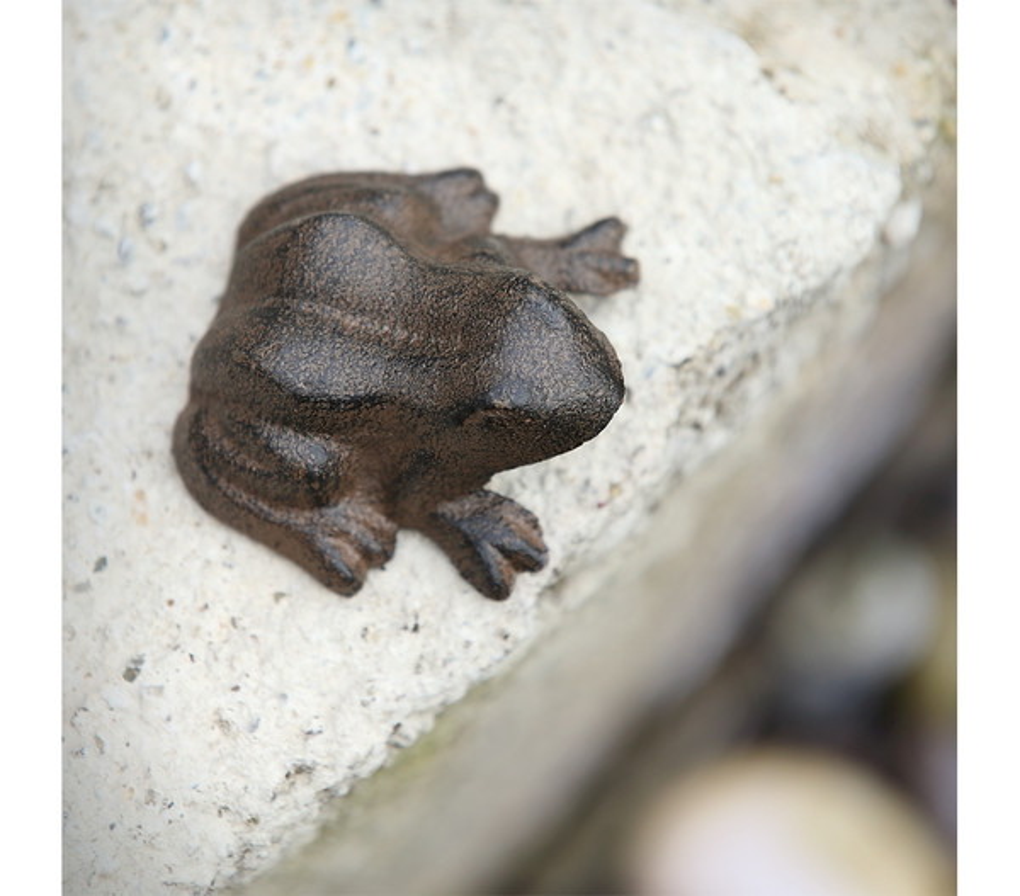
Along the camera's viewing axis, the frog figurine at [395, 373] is 11 in out.
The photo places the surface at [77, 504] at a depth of 12 in.
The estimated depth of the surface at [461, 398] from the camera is 10 in.
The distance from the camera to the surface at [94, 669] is 11 in.
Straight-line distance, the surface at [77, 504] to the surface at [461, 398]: 3 in.
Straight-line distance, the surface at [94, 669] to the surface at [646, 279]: 5 in.
